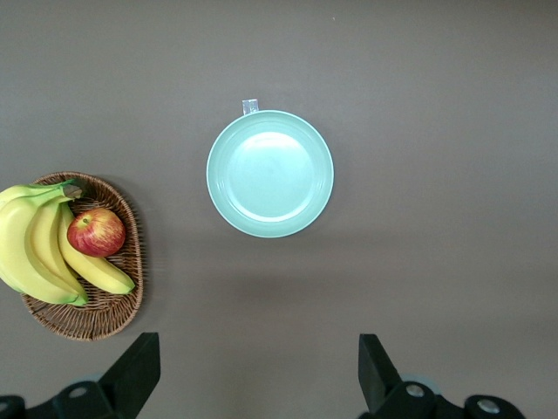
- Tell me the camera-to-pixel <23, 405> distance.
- Around 10 centimetres
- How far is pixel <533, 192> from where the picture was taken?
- Around 55 centimetres
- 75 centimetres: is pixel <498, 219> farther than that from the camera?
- No
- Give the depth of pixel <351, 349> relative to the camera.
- Around 59 centimetres
